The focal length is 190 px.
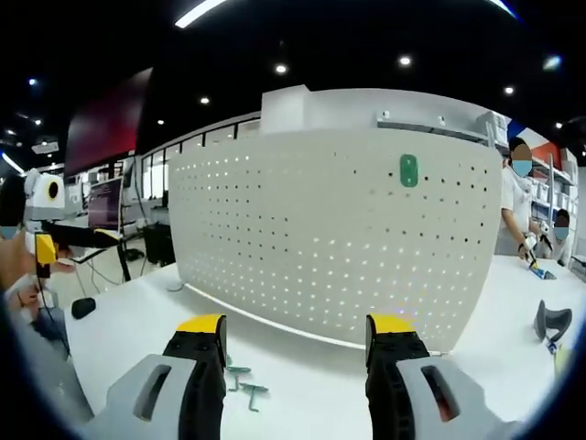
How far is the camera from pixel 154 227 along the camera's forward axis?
80.47 inches

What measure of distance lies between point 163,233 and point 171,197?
210.7cm

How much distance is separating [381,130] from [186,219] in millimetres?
451

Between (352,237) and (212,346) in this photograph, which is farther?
(352,237)

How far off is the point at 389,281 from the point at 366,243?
71 millimetres

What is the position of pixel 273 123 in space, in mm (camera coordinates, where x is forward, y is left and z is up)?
(2529, 332, 1513)

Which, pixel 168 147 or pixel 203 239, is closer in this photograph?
pixel 203 239

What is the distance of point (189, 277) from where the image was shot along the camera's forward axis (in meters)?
0.47

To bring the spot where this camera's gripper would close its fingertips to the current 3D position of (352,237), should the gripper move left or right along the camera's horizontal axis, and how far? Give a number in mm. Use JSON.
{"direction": "right", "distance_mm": 70}

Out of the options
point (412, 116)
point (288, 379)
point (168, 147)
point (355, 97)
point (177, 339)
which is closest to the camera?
point (177, 339)

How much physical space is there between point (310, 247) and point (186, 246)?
342mm

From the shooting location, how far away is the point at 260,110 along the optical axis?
326.4 cm

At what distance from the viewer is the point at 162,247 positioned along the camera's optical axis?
2053 mm

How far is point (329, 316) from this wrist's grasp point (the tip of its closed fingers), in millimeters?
217

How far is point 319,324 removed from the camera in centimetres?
32.4

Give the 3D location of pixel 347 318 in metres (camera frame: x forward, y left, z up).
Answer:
(0.298, -0.088, -0.157)

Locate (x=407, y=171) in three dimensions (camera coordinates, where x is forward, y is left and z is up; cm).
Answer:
(22.0, -14.9, 7.3)

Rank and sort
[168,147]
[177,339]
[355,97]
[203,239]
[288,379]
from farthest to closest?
[168,147] → [355,97] → [203,239] → [288,379] → [177,339]

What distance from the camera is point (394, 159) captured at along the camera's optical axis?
22.4 centimetres

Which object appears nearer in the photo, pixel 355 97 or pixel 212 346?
pixel 212 346

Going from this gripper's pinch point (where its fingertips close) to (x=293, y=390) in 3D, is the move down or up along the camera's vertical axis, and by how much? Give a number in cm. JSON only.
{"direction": "down", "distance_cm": 19.0}

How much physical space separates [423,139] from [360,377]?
36.8 centimetres

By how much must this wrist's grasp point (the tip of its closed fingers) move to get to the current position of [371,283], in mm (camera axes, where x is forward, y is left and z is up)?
(143, -103, -31)

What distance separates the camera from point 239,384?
214 mm

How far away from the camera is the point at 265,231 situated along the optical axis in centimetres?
33.0

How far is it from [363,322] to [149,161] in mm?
6870

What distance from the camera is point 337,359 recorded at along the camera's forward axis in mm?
276
